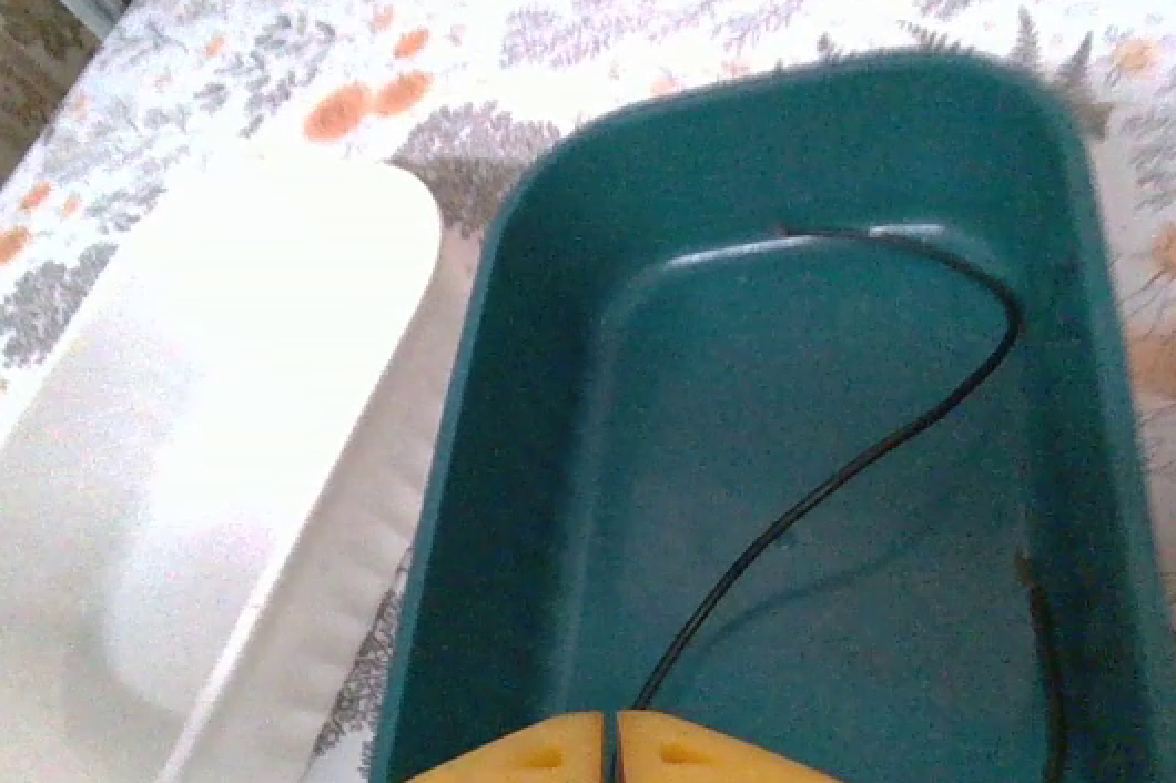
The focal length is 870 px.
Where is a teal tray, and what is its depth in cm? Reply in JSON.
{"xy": [673, 364], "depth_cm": 29.5}
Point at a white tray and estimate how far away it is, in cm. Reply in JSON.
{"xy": [120, 635], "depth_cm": 33.7}
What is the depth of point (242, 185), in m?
0.340
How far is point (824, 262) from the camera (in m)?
0.289
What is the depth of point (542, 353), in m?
0.279
